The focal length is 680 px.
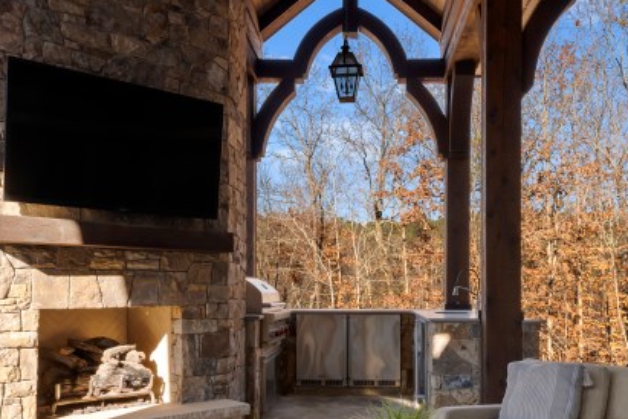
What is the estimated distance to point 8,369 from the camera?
3900 millimetres

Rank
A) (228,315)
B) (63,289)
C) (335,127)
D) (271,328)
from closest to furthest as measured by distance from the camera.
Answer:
(63,289), (228,315), (271,328), (335,127)

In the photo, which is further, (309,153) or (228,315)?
(309,153)

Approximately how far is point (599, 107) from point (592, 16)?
130 cm

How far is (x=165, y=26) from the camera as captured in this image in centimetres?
476

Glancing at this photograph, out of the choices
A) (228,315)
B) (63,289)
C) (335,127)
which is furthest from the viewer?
(335,127)

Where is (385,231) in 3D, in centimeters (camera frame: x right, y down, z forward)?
(119, 40, 1103)

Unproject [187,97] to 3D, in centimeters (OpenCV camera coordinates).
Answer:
(-83, -72, 475)

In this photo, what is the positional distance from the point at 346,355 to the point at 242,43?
342 centimetres

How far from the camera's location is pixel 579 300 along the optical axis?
9.84 meters

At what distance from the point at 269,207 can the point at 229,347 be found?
657 centimetres

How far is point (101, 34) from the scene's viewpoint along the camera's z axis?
14.6ft

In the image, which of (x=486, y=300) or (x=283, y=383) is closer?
(x=486, y=300)

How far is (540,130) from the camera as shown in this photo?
33.5ft

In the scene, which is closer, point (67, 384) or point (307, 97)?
point (67, 384)

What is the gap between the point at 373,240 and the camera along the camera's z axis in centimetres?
1102

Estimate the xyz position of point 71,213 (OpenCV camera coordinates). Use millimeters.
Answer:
(-1453, 47, 4231)

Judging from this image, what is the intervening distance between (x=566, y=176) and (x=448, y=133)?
3.38 meters

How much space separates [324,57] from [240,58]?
5.95 m

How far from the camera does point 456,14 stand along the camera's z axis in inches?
267

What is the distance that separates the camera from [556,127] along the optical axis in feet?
33.2

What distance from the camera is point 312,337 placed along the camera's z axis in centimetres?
739

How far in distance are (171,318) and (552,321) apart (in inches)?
279
